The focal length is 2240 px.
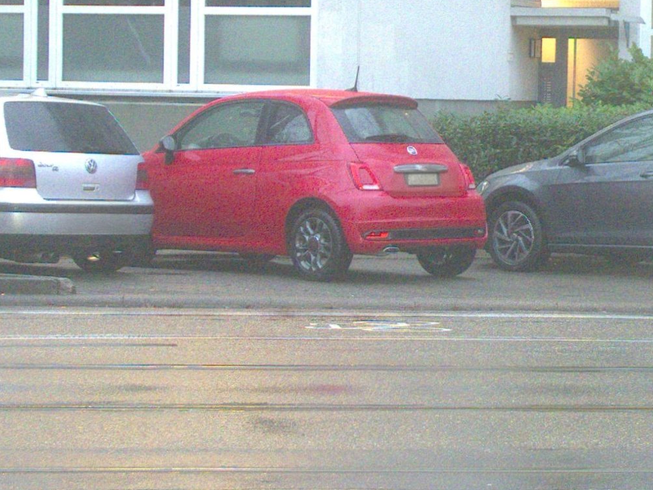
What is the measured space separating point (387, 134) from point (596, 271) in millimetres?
2724

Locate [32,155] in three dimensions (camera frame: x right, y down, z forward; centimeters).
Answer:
(-217, -65, 1657)

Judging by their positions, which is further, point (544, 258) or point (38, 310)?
point (544, 258)

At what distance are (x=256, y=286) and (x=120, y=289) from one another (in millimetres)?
1096

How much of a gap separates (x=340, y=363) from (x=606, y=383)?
1482mm

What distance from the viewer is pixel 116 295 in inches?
634

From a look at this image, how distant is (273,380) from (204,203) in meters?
7.17

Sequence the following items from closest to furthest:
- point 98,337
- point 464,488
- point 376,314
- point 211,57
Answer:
point 464,488
point 98,337
point 376,314
point 211,57

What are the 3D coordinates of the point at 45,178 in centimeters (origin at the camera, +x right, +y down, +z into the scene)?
(-207, -49, 1659)

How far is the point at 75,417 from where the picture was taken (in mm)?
10040

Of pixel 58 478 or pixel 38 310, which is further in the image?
pixel 38 310

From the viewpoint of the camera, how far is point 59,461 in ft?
28.9

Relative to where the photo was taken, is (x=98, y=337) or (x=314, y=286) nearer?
(x=98, y=337)

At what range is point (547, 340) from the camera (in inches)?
535

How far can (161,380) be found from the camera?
1113 cm

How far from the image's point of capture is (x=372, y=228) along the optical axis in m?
17.0

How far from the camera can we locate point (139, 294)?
16.0m

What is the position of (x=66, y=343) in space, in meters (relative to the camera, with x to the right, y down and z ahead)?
(-1.48, 0.56, 12.78)

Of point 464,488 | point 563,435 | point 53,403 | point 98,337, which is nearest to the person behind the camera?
point 464,488

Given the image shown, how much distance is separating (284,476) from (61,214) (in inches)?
325

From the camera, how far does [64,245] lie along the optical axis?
16.7 m

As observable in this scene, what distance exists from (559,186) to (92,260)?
4.00 m

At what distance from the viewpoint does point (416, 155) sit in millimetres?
17375
